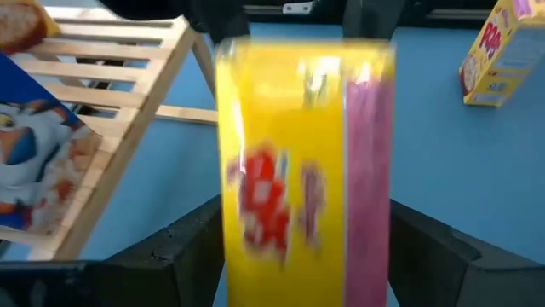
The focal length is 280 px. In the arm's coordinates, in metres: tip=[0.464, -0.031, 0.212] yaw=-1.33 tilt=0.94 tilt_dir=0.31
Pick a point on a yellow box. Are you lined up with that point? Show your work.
Yellow box: at (303, 170)
Spot straight below the gripper: (300, 204)
Gap right in the picture: about 0.001 m
Gap up in the picture: about -0.007 m, ignoring height (the point only appears above the landing spot because of the viewpoint)
Picture right, in the arm's axes = (cos(yaw), sin(yaw)) = (cos(-1.33), sin(-1.33)) = (0.238, -0.971)
Picture up, in the arm's axes = (-sin(yaw), cos(yaw)) = (0.971, 0.238)
Move = gap right * picture right + gap up * picture up = 0.001 * (0.238, -0.971) + (-0.007) * (0.971, 0.238) = (-0.007, -0.003) m
Target = tip + move = (0.464, -0.031) + (-0.007, -0.003) = (0.457, -0.034) m
Length of the move = sqrt((-0.007)^2 + (-0.003)^2) = 0.008 m
Lined up (within 0.02 m)? 0.008 < 0.02, so yes
